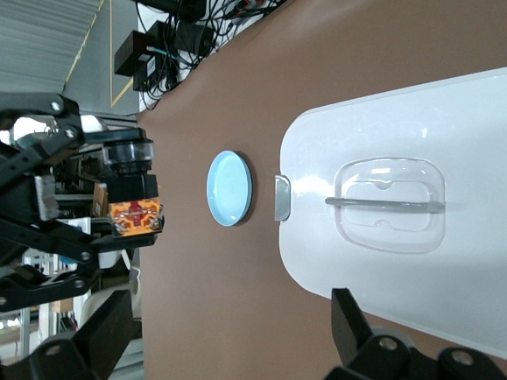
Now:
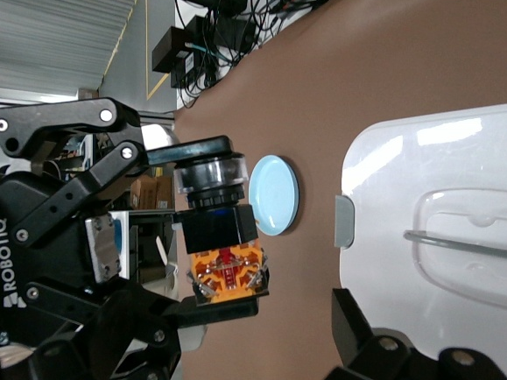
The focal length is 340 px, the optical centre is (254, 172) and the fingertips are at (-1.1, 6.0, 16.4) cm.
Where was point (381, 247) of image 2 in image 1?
[311, 216]
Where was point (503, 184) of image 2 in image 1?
[398, 152]
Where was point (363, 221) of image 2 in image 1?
[297, 195]
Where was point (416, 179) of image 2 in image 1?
[336, 155]
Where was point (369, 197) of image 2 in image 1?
[301, 174]
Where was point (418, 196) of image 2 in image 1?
[338, 169]
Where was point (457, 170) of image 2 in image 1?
[366, 144]
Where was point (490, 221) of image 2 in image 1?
[389, 184]
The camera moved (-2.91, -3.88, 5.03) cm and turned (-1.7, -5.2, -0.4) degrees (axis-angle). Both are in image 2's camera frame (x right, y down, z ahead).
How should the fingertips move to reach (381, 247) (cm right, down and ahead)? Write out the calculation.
In image 1: (311, 216)
Lens distortion: small
Without the rotation = (311, 216) rotated by (1.7, 5.2, 0.4) degrees = (343, 207)
Parallax in y = 207 - 247 = -40 px
Pixels from centre = 207 - 172 = 35 px
Depth = (focal length × move down - pixels from centre × move ahead) / parallax = (340 × (-3.88) - 35 × 5.03) / (-40) = (-1319.2 - 176.05) / (-40) = -1495.25 / (-40) = 37.4 cm
Right of the camera = (x - centre x) × depth / focal length = (381 - 254) × 37.4 / 340 = 14.0 cm
Down from the camera = (y - centre y) × depth / focal length = (247 - 172) × 37.4 / 340 = 8.2 cm
Offset = (right, down, depth) - fingertips = (14.0, 8.2, 37.4) - (-1.1, 6.0, 16.4) = (15.1, 2.2, 21.0) cm
If I closed now, would that point be between the fingertips? no
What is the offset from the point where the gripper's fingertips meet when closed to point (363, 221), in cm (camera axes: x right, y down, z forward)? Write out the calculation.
In image 1: (297, 195)
Lens distortion: small
Without the rotation = (297, 195) rotated by (1.7, 5.2, 0.4) degrees = (329, 186)
Parallax in y = 186 - 221 = -35 px
Pixels from centre = 186 - 172 = 14 px
Depth = (focal length × move down - pixels from centre × move ahead) / parallax = (340 × (-3.88) - 14 × 5.03) / (-35) = (-1319.2 - 70.42) / (-35) = -1389.62 / (-35) = 39.7 cm
Right of the camera = (x - centre x) × depth / focal length = (363 - 254) × 39.7 / 340 = 12.7 cm
Down from the camera = (y - centre y) × depth / focal length = (221 - 172) × 39.7 / 340 = 5.7 cm
Offset = (right, down, depth) - fingertips = (12.7, 5.7, 39.7) - (-1.1, 6.0, 16.4) = (13.8, -0.3, 23.3) cm
If I closed now, would that point be between the fingertips? no
